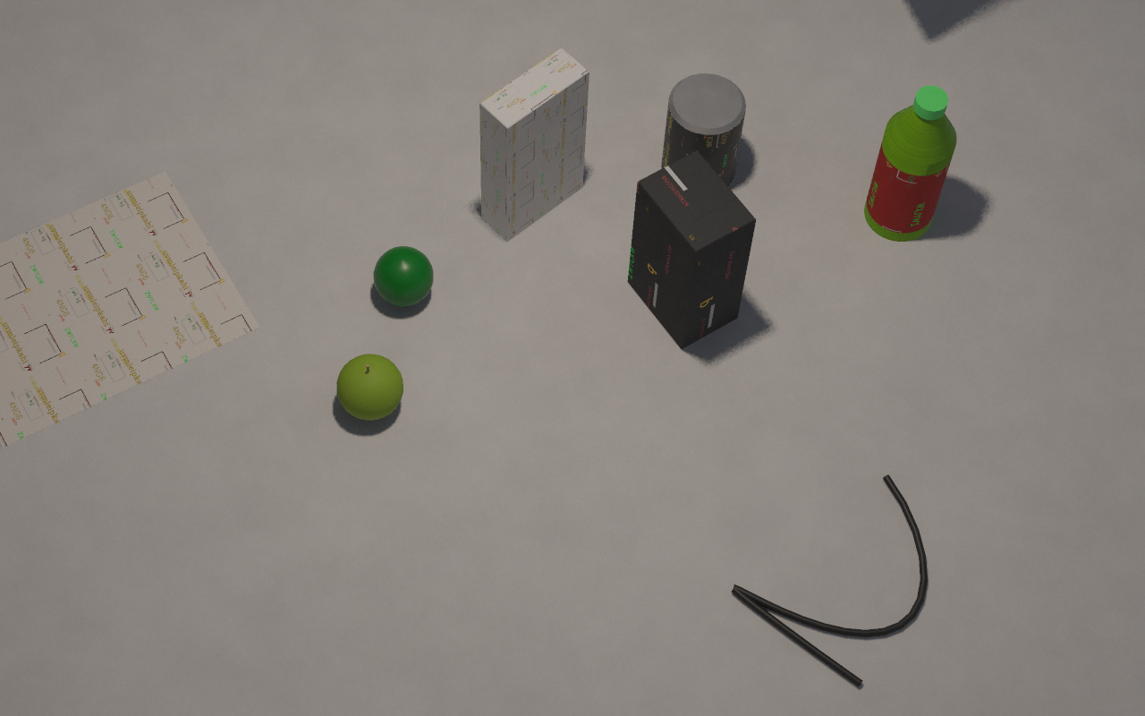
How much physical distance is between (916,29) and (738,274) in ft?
1.422

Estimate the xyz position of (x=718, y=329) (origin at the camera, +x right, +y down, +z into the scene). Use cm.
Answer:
(13.9, -2.7, 187.1)

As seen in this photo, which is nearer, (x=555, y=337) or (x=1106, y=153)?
(x=555, y=337)

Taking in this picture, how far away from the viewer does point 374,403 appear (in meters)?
1.769

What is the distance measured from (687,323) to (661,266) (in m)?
0.061

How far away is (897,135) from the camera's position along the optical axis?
182.4cm

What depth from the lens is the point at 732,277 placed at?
5.910 ft

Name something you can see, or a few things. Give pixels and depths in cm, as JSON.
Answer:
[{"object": "ball", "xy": [403, 276], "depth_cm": 183.0}, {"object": "box", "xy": [533, 143], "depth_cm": 181.7}]

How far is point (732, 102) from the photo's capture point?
1.874 m

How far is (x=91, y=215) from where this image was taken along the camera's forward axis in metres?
1.918

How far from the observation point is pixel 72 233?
1.906m

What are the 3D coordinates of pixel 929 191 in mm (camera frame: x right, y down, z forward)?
(339, -157, 1864)

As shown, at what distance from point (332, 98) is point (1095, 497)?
84.6 cm

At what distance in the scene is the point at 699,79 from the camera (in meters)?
1.887

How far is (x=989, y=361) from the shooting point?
1.862 metres

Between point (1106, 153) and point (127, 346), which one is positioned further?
point (1106, 153)

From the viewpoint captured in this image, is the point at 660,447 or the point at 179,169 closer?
the point at 660,447

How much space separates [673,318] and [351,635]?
0.421 metres
